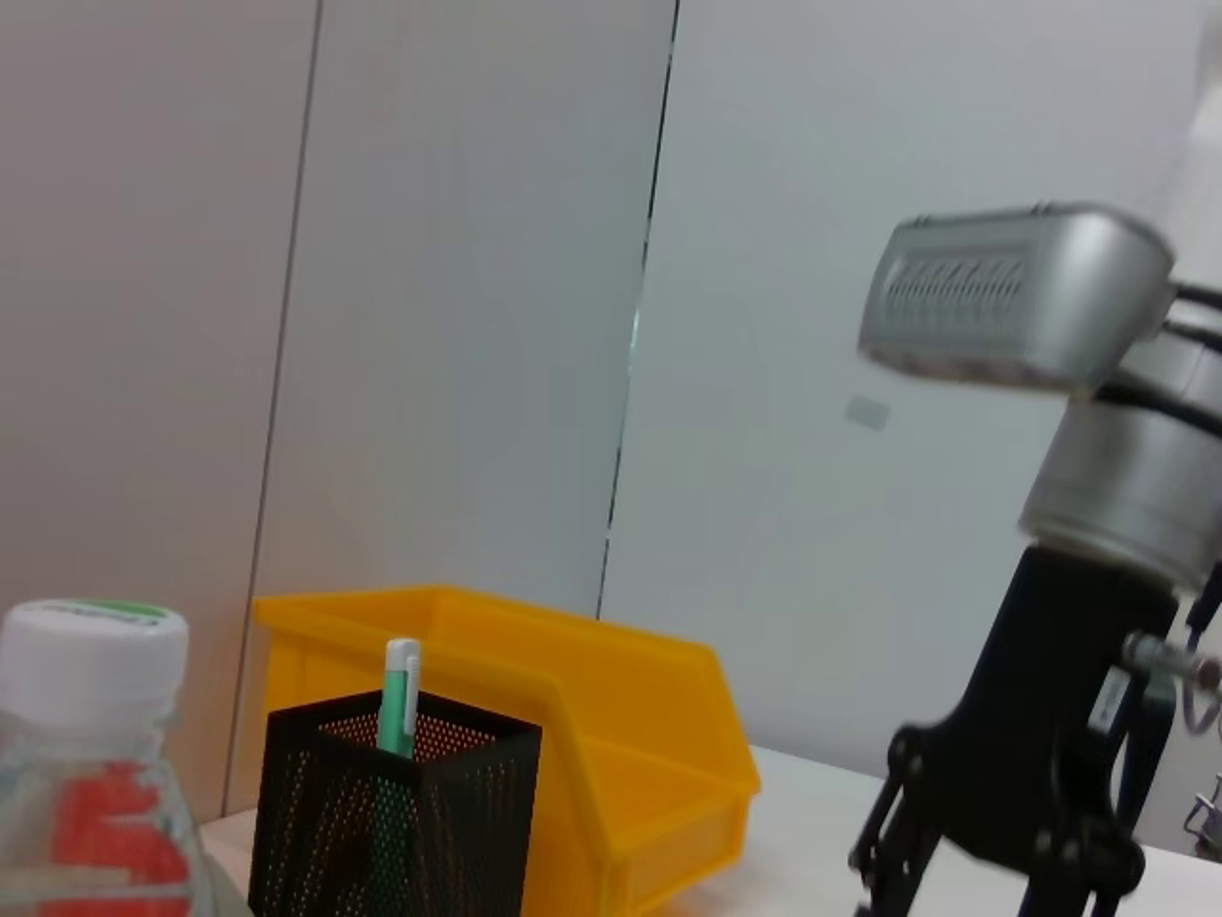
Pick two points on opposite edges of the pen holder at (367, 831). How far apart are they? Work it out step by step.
Physical span: about 9.6 cm
Edge pixels: (260, 801), (531, 812)
Apparent span = sqrt((531 - 260)^2 + (812 - 801)^2) = 271 px
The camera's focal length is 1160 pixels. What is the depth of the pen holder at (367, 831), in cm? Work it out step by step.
Distance = focal length * physical span / apparent span = 1160 * 9.6 / 271 = 41.1 cm
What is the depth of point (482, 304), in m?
0.743
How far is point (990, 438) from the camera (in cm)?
83.7
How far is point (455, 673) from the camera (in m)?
0.496
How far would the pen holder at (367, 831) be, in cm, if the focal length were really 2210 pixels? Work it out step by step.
Distance = focal length * physical span / apparent span = 2210 * 9.6 / 271 = 78.3 cm
